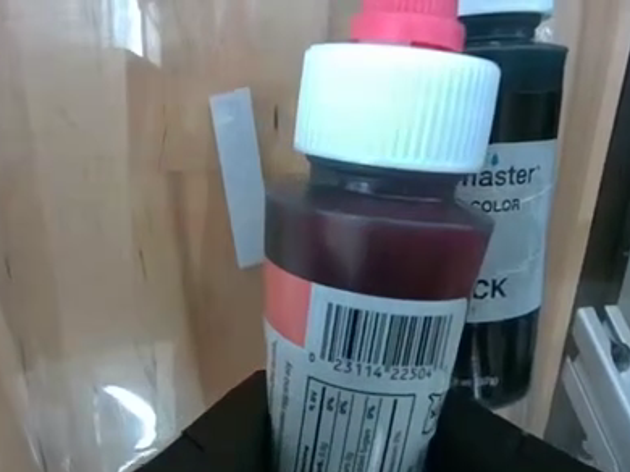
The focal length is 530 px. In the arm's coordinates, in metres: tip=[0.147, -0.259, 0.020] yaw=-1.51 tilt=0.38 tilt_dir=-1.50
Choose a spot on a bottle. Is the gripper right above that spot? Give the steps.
Bottle: at (373, 241)
Spot straight below the gripper: (288, 335)
Gap right in the picture ≈ -0.012 m (measured in the arm's xy plane; from this camera angle, the point appears right of the landing spot)
Gap up in the picture ≈ 0.040 m
Picture right, in the arm's axes = (cos(yaw), sin(yaw)) = (cos(-1.51), sin(-1.51)) = (0.061, -0.998)
Picture up, in the arm's axes = (-sin(yaw), cos(yaw)) = (0.998, 0.061)
Move = gap right * picture right + gap up * picture up = -0.012 * (0.061, -0.998) + 0.040 * (0.998, 0.061) = (0.039, 0.014) m
New position = tip + move = (0.147, -0.259) + (0.039, 0.014) = (0.186, -0.245) m
Distance to move = sqrt(0.039^2 + 0.014^2) = 0.041 m
Lined up (within 0.02 m)? 0.041 >= 0.02, so no
